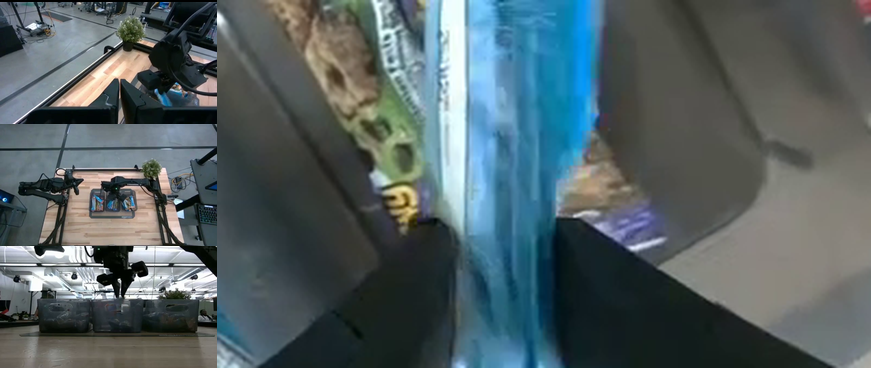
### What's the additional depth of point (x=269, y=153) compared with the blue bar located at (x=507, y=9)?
approx. 0.106 metres

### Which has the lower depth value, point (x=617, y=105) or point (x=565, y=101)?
point (x=565, y=101)

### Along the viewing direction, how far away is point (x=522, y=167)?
approx. 0.104 metres

